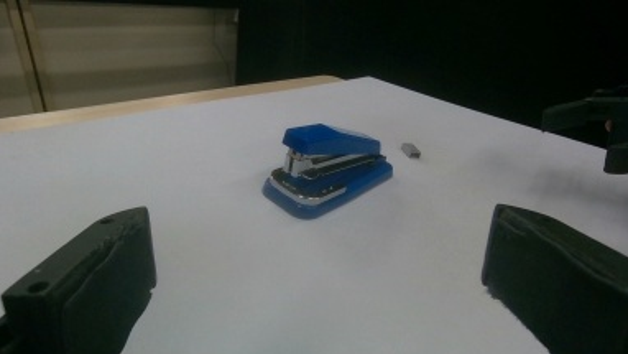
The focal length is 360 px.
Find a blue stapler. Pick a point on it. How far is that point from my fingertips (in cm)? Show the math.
Where the fingertips would meet: at (313, 221), depth ≈ 11.4 cm
Blue stapler: at (334, 167), depth ≈ 30.2 cm
Ahead = object depth - fingertip depth = 30.2 - 11.4 = 18.8 cm
Right of the fingertips ≈ 3.4 cm
Down from the fingertips ≈ -3.3 cm
Straight-line distance = √(ahead² + right² + down²) = √(18.8² + 3.4² + (-3.3)²) = 19.4 cm
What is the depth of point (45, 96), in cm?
129.2
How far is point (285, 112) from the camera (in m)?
0.476
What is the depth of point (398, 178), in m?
0.358
